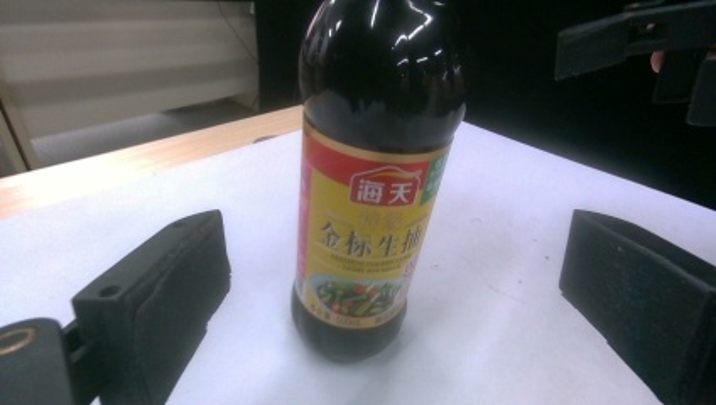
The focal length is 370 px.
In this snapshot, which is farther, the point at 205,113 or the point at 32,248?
the point at 205,113

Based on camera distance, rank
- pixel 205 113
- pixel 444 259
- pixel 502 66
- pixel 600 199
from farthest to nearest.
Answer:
pixel 205 113, pixel 502 66, pixel 600 199, pixel 444 259

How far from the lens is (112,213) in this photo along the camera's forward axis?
0.904 feet

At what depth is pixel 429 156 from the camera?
13.1 centimetres

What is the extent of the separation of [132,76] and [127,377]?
5.204 feet

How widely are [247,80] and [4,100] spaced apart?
906 mm

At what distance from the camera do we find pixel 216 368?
7.44 inches

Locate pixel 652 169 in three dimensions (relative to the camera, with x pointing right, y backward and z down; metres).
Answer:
(0.468, -0.577, -0.053)

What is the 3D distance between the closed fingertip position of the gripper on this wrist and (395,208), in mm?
27

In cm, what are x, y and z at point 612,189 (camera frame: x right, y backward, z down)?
(29.9, -42.9, -1.5)

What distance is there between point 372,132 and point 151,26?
154.0 cm

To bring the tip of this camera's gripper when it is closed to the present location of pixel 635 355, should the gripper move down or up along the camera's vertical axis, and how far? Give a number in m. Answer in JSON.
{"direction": "down", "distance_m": 0.022}

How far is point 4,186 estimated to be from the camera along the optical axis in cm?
31.7

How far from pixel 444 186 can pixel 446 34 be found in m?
0.272

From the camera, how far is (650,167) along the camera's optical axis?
579 millimetres

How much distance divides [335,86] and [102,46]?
1.475 m

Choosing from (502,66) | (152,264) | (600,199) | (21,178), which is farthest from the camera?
(502,66)

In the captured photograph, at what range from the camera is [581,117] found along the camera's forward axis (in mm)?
613

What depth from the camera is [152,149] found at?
0.406 metres

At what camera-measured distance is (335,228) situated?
147 mm

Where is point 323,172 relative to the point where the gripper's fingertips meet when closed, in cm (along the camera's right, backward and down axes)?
(-2.3, -2.4, -1.9)

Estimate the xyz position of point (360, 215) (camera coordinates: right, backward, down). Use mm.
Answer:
(1, -140, 5)

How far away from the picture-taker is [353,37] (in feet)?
0.367

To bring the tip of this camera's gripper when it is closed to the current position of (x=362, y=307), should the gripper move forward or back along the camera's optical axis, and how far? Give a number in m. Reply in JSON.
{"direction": "forward", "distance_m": 0.057}

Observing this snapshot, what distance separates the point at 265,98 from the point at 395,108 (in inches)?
61.83

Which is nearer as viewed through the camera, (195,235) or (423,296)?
(195,235)

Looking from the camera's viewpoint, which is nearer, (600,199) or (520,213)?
(520,213)
